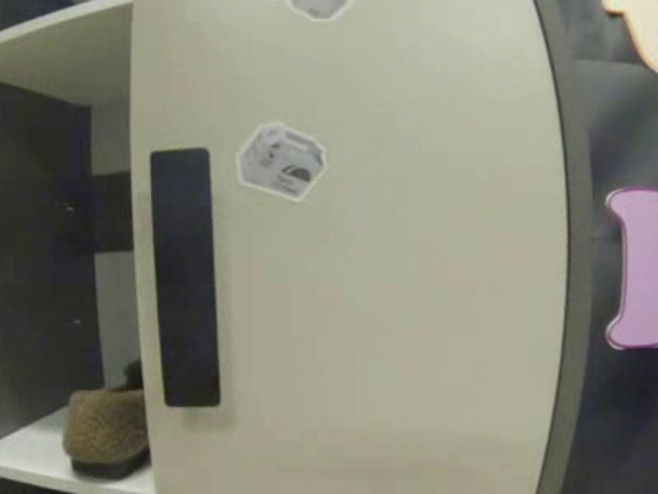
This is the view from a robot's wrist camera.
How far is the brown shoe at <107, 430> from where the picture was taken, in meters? Roughly 0.387 meters from the viewpoint.
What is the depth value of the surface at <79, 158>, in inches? 25.6 inches from the camera.
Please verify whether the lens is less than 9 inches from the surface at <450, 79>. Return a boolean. false
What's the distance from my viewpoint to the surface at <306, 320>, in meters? Roughly 0.295 meters from the viewpoint.
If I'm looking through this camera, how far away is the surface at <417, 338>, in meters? Roughly 0.296 meters from the viewpoint.
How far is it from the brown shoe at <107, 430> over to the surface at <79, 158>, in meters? 0.440 meters
